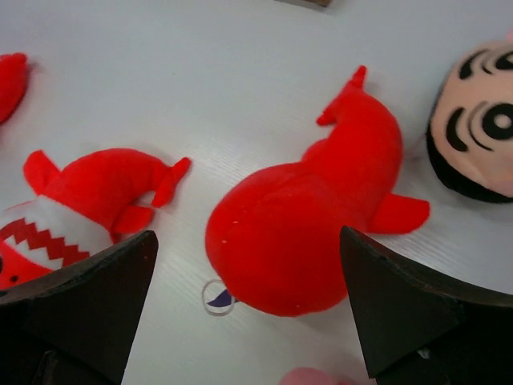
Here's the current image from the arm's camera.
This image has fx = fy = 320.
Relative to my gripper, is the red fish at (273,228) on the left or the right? In the photo, the red fish at (273,228) is found to the right of the gripper.
